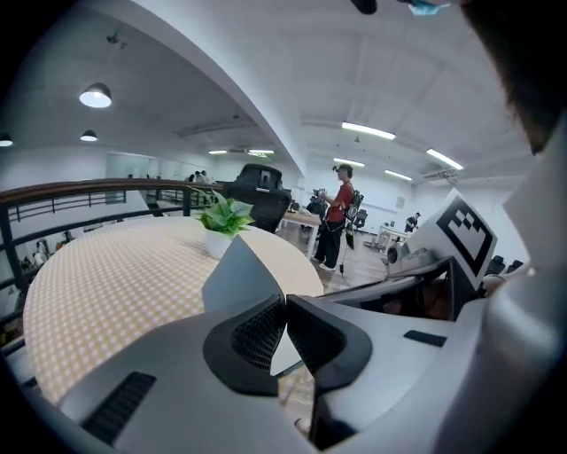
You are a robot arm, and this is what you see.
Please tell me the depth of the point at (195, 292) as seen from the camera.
24.6 centimeters
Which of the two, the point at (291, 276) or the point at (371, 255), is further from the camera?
the point at (371, 255)
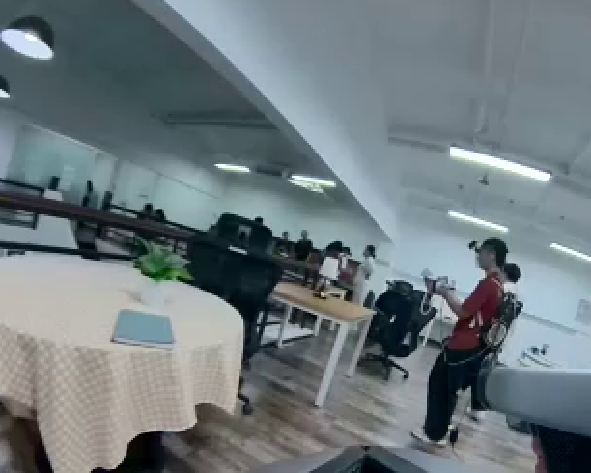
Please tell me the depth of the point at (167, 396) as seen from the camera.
65.8 centimeters
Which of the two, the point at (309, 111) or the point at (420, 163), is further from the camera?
the point at (420, 163)
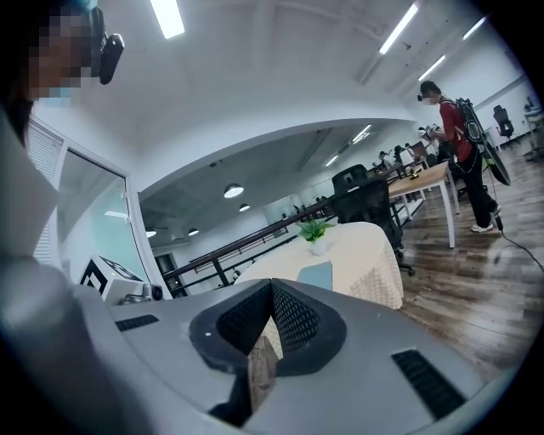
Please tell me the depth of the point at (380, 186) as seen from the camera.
77.6 centimeters
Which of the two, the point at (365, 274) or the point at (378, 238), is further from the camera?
the point at (378, 238)
